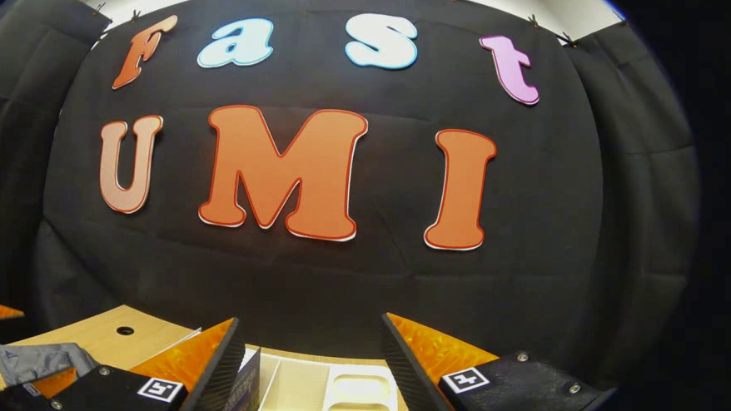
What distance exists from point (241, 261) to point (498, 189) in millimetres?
621

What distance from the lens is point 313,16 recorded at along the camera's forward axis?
520mm

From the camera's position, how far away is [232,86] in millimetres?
507

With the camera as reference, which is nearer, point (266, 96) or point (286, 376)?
point (286, 376)

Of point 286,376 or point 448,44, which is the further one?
point 448,44

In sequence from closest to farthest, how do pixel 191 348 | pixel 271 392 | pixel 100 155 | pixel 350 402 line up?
1. pixel 191 348
2. pixel 350 402
3. pixel 271 392
4. pixel 100 155

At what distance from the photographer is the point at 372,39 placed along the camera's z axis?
1.753 ft

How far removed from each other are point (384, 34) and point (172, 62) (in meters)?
0.583

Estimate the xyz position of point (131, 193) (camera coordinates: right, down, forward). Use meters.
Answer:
(-0.611, -0.041, 0.498)

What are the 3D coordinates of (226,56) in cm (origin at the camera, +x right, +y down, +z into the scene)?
(-32.4, -44.1, 50.4)

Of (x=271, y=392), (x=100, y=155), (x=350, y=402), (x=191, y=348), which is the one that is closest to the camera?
(x=191, y=348)

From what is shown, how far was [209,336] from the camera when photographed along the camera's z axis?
0.333 feet

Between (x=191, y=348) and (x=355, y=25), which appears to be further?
(x=355, y=25)

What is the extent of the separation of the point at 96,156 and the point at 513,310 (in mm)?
1330

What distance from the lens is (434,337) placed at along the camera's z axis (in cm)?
11.7

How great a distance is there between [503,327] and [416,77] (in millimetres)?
761

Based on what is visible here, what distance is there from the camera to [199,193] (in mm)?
515

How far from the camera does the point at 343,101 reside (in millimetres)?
527

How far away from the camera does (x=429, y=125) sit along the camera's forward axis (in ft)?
1.788

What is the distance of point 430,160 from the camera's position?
549mm

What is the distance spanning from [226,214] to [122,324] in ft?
1.781

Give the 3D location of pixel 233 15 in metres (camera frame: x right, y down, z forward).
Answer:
(-0.325, -0.632, 0.501)

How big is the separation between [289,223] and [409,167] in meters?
0.282
